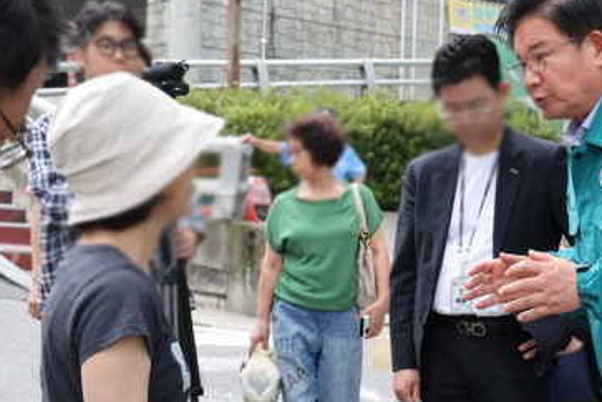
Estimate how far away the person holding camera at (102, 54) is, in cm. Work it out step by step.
Edge pixels: (118, 2), (35, 317)
True size ≈ 29.9 cm
Size in pixels = √((118 − 35)² + (317 − 2)²) = 326 px
Focal length ≈ 1000 px
Distance from the camera = focal length × true size / size in pixels = 1000 × 29.9 / 326 = 91.7 cm
